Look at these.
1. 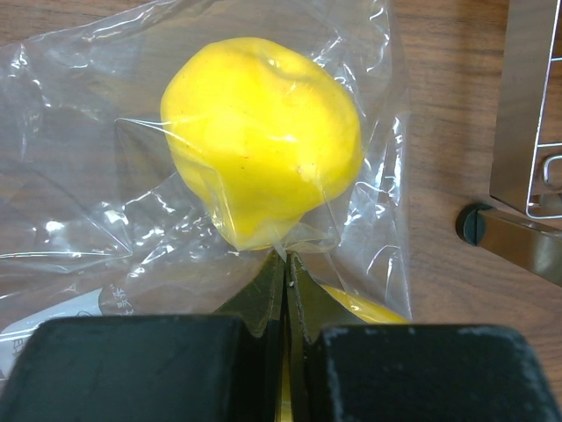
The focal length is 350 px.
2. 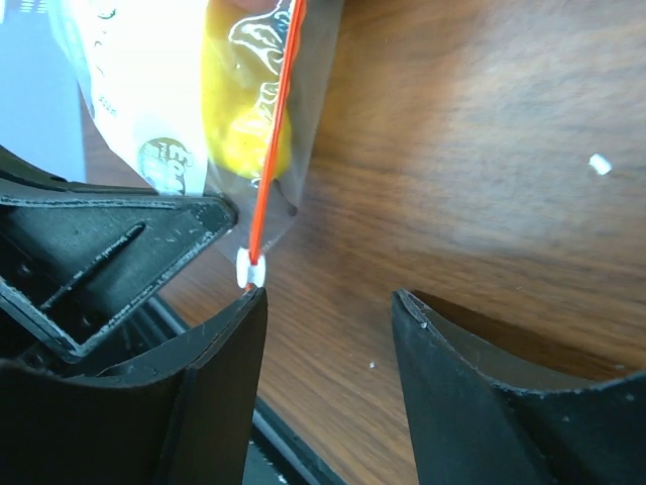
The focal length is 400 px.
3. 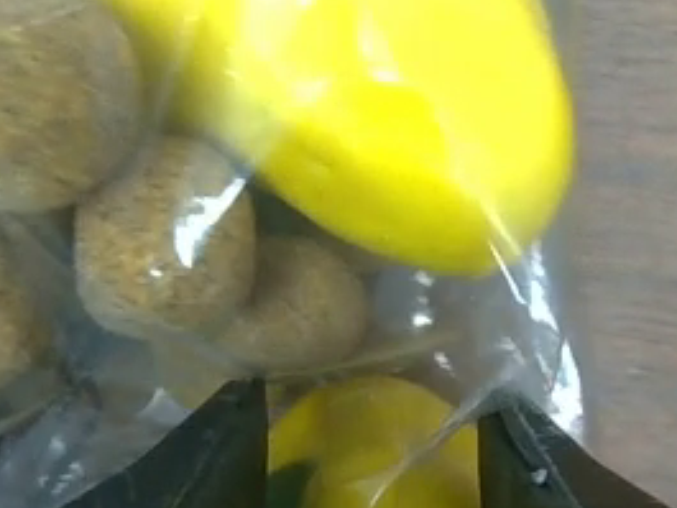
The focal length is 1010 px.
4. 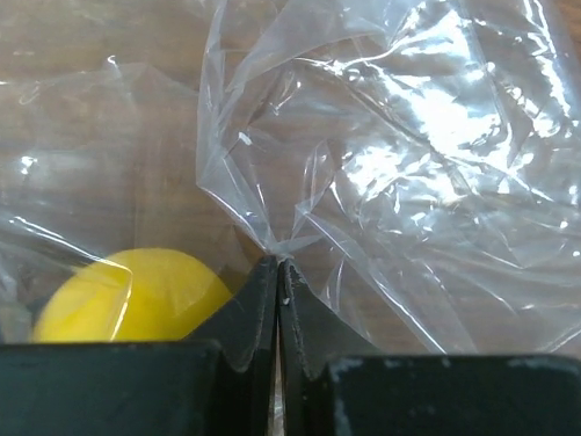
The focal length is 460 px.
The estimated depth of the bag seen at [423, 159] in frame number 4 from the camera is 151 mm.
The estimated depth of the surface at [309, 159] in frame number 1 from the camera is 127 mm.
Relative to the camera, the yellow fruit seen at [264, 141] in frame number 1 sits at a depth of 125 mm.
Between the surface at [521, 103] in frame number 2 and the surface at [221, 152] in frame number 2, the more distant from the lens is the surface at [221, 152] in frame number 2.
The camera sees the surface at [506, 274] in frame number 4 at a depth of 161 mm.
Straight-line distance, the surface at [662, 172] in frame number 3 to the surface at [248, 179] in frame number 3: 88 mm.
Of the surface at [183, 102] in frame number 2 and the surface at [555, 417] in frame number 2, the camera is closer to the surface at [555, 417] in frame number 2.
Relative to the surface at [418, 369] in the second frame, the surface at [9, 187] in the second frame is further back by 44 mm.
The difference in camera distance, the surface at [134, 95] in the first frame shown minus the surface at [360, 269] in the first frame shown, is -27 mm.
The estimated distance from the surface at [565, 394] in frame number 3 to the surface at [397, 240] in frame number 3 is 73 mm.
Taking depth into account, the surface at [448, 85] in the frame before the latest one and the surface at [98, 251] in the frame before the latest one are 52 mm apart.
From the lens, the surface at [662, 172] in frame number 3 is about 187 mm away.
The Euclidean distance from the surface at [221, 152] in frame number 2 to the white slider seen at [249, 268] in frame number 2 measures 46 mm.
